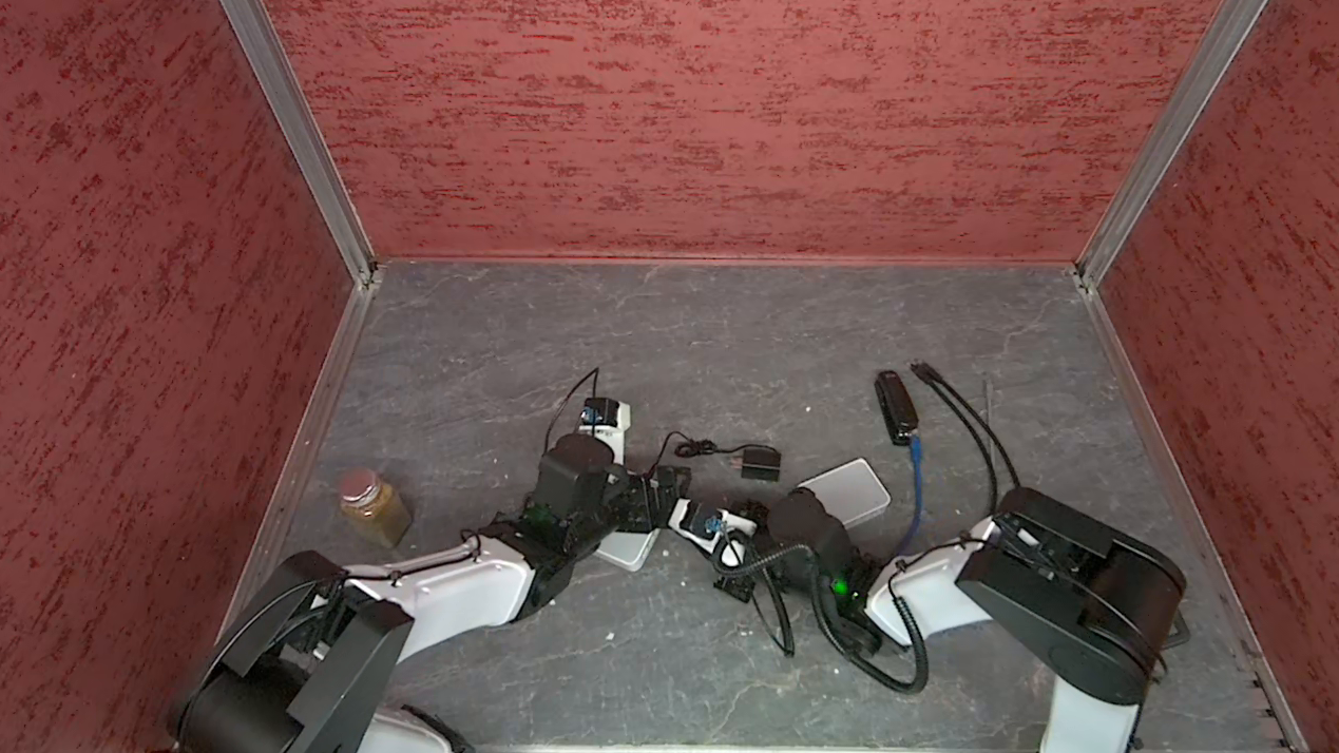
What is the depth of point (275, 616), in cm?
46.5
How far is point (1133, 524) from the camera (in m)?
0.96
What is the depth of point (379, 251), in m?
1.27
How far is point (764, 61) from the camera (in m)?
0.99
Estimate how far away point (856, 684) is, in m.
0.83
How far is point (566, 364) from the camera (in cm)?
111.2
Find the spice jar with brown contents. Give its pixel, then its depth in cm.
(381, 506), 87.0 cm
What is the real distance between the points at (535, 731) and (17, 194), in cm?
68.2
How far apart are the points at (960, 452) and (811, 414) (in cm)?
20.2
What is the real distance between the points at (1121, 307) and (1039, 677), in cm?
63.8
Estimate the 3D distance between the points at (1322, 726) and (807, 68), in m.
0.95
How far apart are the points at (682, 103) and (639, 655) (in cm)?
69.8
